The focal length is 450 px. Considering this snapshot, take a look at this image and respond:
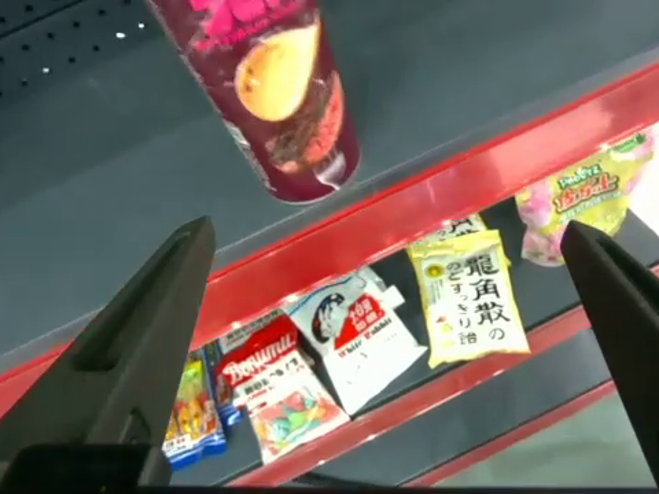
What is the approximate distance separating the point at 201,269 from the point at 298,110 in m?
0.119

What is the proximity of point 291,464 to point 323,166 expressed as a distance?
1.654ft

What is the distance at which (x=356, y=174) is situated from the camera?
0.875 feet

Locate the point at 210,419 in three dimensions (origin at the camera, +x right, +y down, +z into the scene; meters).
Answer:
(-0.163, 0.239, 0.633)

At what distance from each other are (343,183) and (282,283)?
7.0cm

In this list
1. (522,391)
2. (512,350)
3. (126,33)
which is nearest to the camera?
(126,33)

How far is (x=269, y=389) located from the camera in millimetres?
629

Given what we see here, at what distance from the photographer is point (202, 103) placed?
0.365 m

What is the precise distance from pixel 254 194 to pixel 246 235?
32 mm

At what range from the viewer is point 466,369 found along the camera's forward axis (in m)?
0.608

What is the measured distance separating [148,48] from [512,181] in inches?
14.44

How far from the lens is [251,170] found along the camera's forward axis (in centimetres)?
30.1

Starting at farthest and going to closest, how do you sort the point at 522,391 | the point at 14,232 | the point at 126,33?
1. the point at 522,391
2. the point at 126,33
3. the point at 14,232

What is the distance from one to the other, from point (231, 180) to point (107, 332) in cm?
22.1

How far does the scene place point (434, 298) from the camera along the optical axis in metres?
0.640

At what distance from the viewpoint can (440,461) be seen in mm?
905

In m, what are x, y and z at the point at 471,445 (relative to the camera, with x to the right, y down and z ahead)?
(0.292, 0.408, 0.905)

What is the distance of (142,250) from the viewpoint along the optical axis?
0.951ft

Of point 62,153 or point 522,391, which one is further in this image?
point 522,391

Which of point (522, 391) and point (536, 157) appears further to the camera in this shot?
point (522, 391)

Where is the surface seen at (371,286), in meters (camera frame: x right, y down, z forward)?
(0.062, 0.058, 0.654)

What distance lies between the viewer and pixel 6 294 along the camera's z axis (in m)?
0.305

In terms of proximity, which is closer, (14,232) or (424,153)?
(424,153)
